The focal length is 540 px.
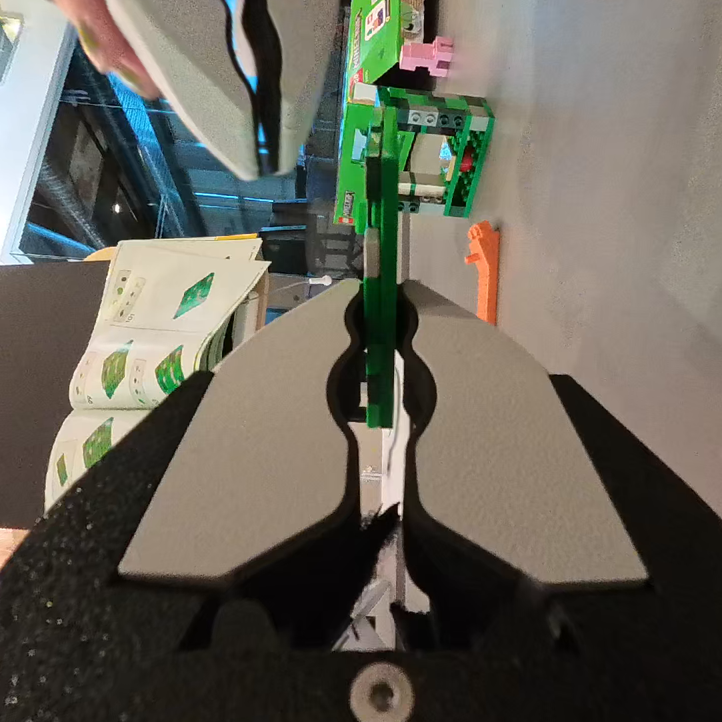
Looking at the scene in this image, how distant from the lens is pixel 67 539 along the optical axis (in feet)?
0.230

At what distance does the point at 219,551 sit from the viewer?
6.9 centimetres

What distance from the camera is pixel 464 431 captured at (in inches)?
3.30

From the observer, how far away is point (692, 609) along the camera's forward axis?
0.062 m

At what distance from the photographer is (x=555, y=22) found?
213 millimetres

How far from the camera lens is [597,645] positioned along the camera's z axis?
0.193ft
